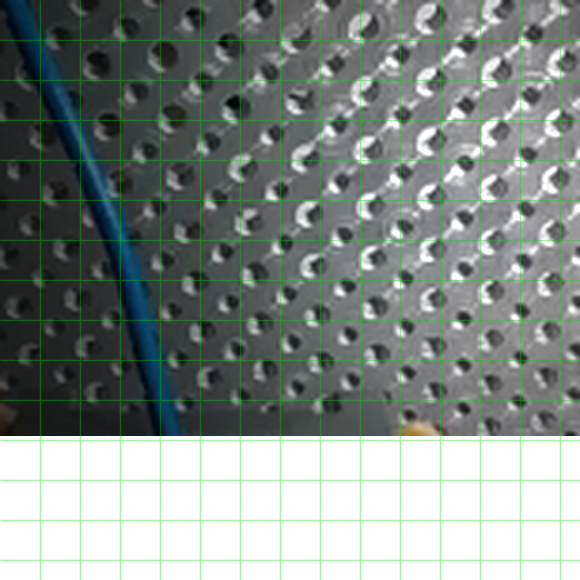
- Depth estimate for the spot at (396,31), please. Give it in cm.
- approximately 34.9 cm
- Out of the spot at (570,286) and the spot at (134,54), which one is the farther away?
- the spot at (570,286)
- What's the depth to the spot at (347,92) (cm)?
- approximately 35.5 cm
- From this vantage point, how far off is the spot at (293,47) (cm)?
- approximately 34.8 cm
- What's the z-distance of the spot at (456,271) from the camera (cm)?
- approximately 39.6 cm
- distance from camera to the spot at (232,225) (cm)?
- approximately 37.1 cm
